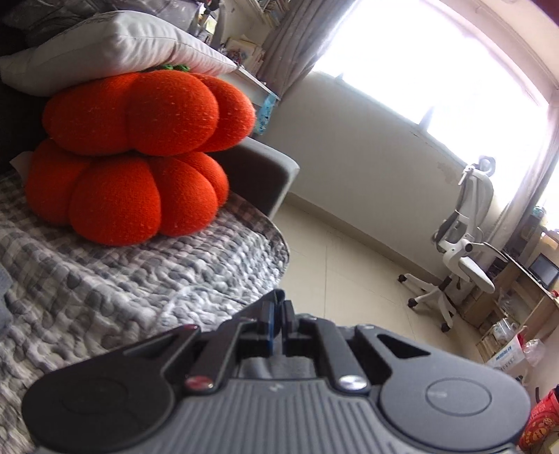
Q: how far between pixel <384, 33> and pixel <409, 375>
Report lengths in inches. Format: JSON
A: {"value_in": 93.5}
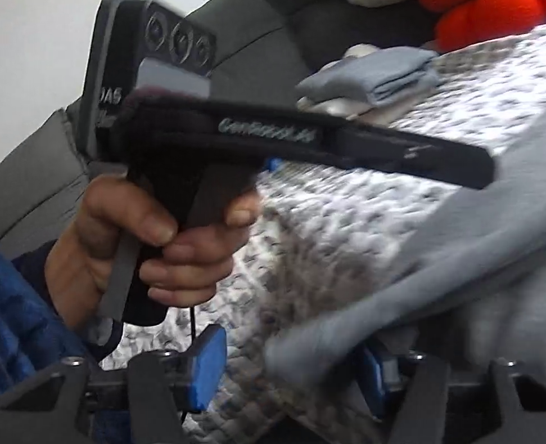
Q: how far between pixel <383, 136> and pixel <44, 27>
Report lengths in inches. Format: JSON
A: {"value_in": 49.2}
